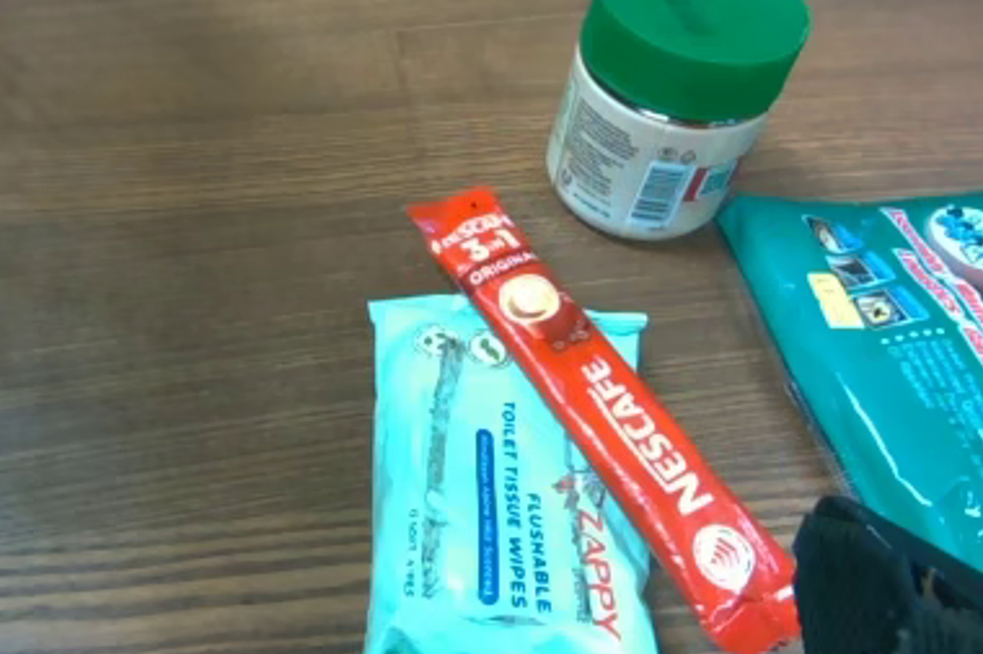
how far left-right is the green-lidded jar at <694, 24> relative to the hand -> right 9.9 cm
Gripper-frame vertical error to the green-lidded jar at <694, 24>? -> up 2.2 cm
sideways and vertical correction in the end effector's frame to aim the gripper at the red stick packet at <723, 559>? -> right 8.5 cm, down 8.2 cm
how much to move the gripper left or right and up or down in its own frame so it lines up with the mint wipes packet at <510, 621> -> right 3.3 cm, down 8.6 cm
